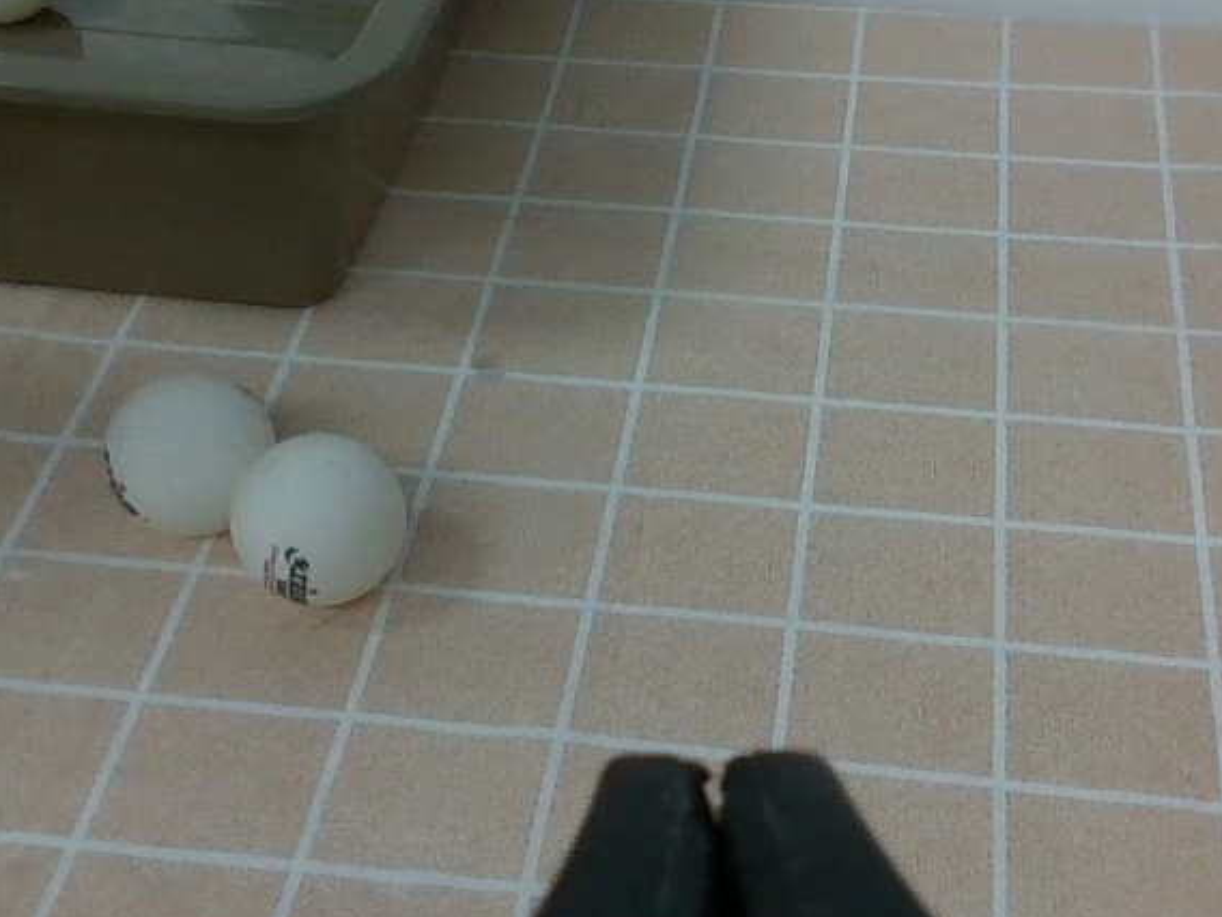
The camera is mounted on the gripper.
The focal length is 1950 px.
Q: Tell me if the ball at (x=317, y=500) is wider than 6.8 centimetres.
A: nope
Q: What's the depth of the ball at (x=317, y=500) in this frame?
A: 0.440 metres
